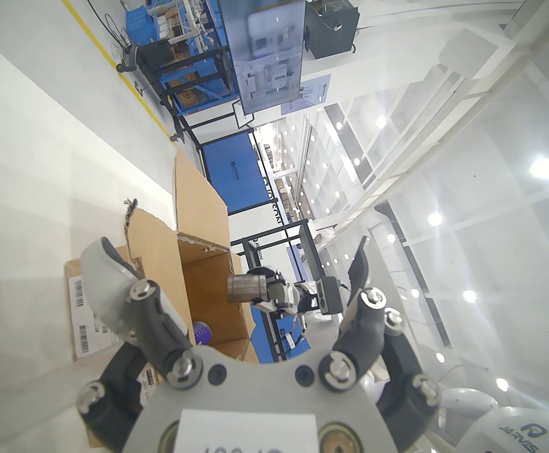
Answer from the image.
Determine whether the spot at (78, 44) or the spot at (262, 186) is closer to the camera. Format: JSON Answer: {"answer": "spot at (78, 44)"}
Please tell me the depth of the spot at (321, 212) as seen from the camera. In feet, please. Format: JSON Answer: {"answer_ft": 18.4}
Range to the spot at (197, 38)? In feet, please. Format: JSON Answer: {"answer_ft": 6.7}
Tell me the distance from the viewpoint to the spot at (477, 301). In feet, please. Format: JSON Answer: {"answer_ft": 11.8}
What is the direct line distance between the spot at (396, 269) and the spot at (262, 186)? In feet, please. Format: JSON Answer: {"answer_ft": 12.5}
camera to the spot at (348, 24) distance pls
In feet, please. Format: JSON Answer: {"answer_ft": 8.3}
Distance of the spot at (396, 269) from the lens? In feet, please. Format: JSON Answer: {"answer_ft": 15.6}
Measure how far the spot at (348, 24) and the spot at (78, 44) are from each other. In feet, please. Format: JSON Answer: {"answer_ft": 10.2}
